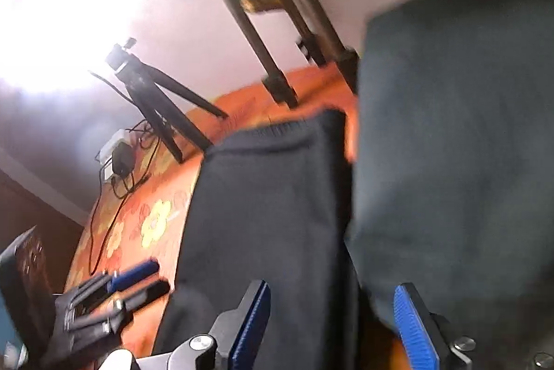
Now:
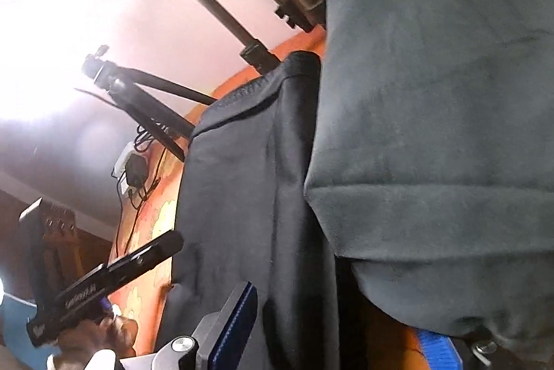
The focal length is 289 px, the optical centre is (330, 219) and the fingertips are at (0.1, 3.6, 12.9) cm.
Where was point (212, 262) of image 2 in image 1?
[228, 273]
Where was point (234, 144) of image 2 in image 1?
[259, 175]
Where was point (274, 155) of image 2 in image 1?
[304, 196]
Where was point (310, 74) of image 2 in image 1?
[339, 132]
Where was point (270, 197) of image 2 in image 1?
[298, 230]
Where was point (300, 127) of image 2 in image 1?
[333, 179]
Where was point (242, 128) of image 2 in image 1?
[268, 163]
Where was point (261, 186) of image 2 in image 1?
[288, 218]
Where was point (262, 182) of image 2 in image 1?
[289, 215]
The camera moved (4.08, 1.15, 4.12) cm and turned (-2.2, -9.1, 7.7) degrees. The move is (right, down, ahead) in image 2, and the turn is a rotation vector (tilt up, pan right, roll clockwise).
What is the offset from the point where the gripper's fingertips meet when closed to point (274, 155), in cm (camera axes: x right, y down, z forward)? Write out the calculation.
Same point in image 1: (304, 196)
Lens distortion: small
Without the rotation = (304, 196) rotated by (2.2, 9.1, -7.7) degrees = (346, 185)
Parallax in x = 346 - 274 = 72 px
Pixels from centre = 346 - 330 = 16 px
Depth = (focal length · move right - pixels from centre · move ahead) / parallax = (289 · 4.08 - 16 · 4.12) / 72 = (1179.12 - 65.92) / 72 = 1113.2 / 72 = 15.5 cm
Right of the camera ≈ -3.1 cm
Down from the camera ≈ -3.6 cm
From the fingertips = (right, down, depth) - fingertips = (-3.1, -3.6, 15.5) - (0.1, 3.6, 12.9) = (-3.2, -7.2, 2.6) cm
Between the fingers? no
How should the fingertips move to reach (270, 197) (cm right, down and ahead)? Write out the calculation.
Same point in image 1: (298, 230)
Lens distortion: small
Without the rotation = (298, 230) rotated by (2.2, 9.1, -7.7) degrees = (345, 220)
Parallax in x = 345 - 270 = 75 px
Pixels from centre = 345 - 330 = 15 px
Depth = (focal length · move right - pixels from centre · move ahead) / parallax = (289 · 4.08 - 15 · 4.12) / 75 = (1179.12 - 61.8) / 75 = 1117.32 / 75 = 14.9 cm
Right of the camera = (x - centre x) · depth / focal length = (270 - 330) · 14.9 / 289 = -3.1 cm
Down from the camera = (y - centre y) · depth / focal length = (197 - 219) · 14.9 / 289 = -1.1 cm
From the fingertips = (right, down, depth) - fingertips = (-3.1, -1.1, 14.9) - (0.1, 3.6, 12.9) = (-3.2, -4.7, 2.0) cm
Between the fingers? no
